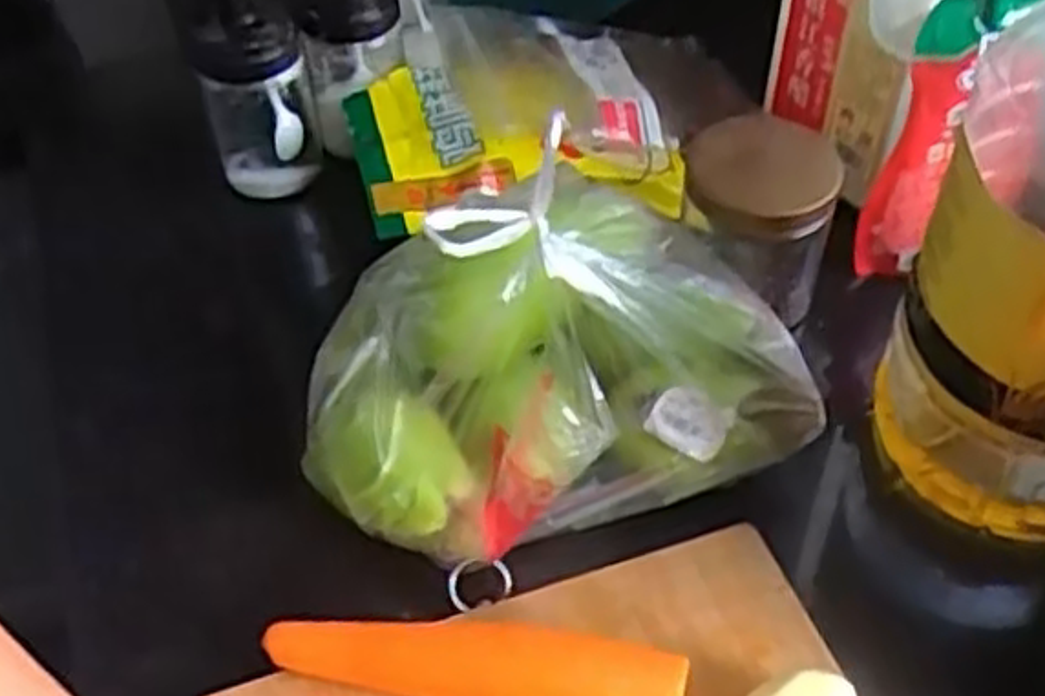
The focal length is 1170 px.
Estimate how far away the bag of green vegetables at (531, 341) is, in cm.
54.5
